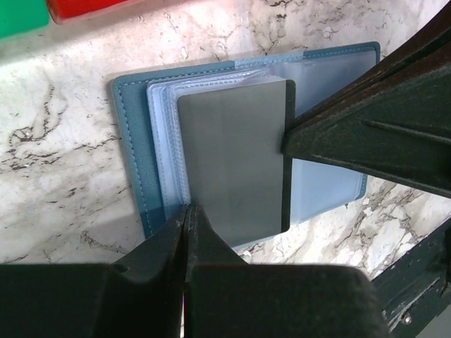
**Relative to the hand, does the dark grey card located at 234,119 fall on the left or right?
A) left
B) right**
B) right

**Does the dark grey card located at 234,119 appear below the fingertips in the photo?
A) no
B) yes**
A) no

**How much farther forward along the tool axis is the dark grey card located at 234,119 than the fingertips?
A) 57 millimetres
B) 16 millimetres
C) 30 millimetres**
C) 30 millimetres

